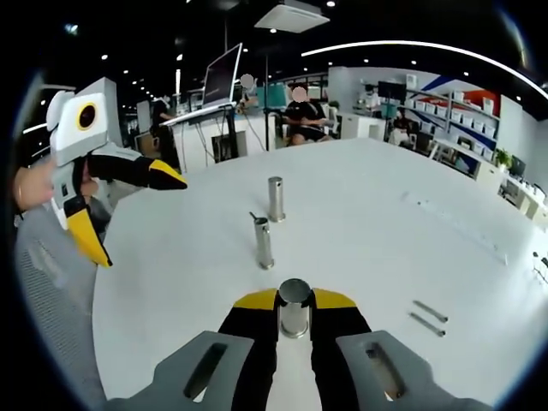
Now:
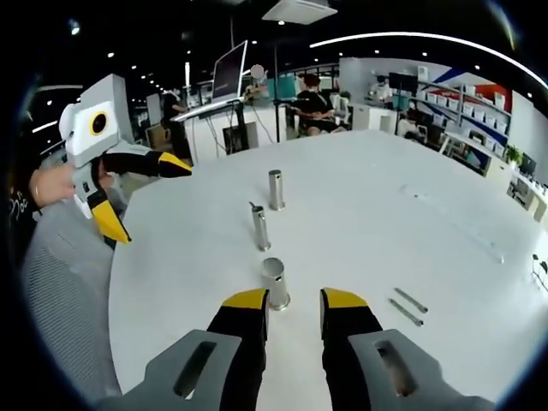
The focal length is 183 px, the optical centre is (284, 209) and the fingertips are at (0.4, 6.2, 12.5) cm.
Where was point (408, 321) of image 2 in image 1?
[430, 332]
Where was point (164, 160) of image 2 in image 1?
[155, 168]
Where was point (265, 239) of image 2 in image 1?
[269, 255]
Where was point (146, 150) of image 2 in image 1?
[136, 155]
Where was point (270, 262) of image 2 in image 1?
[291, 285]
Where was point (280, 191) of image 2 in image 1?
[280, 200]
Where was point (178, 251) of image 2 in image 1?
[168, 269]
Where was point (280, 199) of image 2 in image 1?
[280, 209]
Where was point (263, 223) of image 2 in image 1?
[267, 238]
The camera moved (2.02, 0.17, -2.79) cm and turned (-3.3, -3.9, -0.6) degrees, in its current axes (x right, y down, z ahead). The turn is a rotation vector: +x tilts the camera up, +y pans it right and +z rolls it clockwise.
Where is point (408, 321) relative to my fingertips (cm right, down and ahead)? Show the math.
Same point in image 1: (430, 332)
Lens distortion: too large to triangulate
Depth by eye ≈ 13.2 cm
Right of the camera ≈ 13.2 cm
Down from the camera ≈ 11.9 cm
From the fingertips = (right, down, depth) - fingertips = (13.2, 11.9, 13.2) - (0.4, 6.2, 12.5) = (12.8, 5.7, 0.7) cm
Between the fingers? no
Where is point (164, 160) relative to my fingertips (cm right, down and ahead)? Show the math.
Same point in image 1: (155, 168)
Lens distortion: too large to triangulate
Depth by eye ≈ 17.9 cm
Right of the camera ≈ -14.4 cm
Down from the camera ≈ -5.9 cm
From the fingertips = (right, down, depth) - fingertips = (-14.4, -5.9, 17.9) - (0.4, 6.2, 12.5) = (-14.8, -12.1, 5.4) cm
Between the fingers? no
